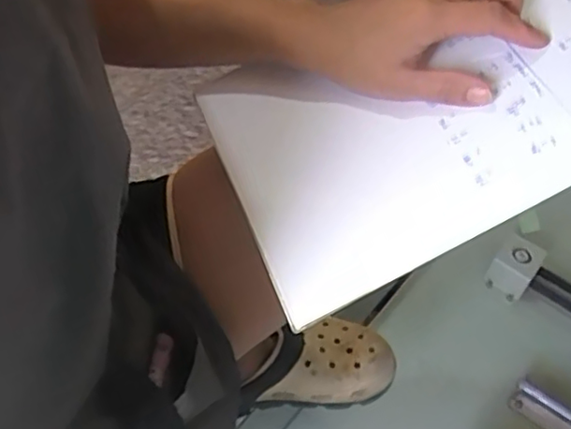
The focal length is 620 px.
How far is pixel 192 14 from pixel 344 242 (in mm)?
183

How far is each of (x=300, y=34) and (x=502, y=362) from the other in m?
0.59

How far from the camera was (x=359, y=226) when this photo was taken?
37.0 centimetres

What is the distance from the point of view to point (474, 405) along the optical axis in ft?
2.57

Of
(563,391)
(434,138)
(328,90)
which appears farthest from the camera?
(563,391)

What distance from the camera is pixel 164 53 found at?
17.25 inches

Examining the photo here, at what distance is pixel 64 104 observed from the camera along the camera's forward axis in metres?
0.26

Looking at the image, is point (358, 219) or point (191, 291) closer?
point (358, 219)

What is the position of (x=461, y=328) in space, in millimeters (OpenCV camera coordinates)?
(243, 157, 837)

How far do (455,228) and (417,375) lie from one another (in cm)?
50.8

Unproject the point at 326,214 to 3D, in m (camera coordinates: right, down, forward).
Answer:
(0.025, 0.000, 0.379)

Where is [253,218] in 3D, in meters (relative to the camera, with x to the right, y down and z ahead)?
(-0.019, 0.003, 0.393)

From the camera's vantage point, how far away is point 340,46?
39.2 cm

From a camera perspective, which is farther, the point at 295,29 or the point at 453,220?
the point at 295,29

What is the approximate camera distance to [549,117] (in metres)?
0.36

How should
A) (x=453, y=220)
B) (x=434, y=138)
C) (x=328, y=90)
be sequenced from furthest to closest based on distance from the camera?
(x=328, y=90) > (x=434, y=138) > (x=453, y=220)

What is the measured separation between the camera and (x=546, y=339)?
32.61 inches

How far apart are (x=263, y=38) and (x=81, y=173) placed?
0.18m

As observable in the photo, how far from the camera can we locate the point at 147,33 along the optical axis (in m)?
0.44

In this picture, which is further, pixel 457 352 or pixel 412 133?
pixel 457 352

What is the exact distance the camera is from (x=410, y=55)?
0.38 m

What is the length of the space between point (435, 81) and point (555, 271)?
60.7 cm

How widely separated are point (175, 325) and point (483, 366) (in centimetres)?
52.1
